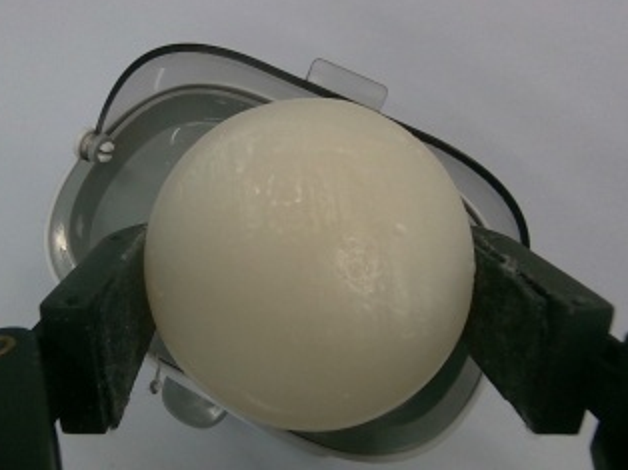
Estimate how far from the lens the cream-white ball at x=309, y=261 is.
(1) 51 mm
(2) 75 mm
2

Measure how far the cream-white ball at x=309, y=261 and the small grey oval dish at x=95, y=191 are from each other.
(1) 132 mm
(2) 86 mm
2

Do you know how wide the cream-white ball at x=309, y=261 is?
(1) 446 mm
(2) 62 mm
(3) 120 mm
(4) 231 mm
2

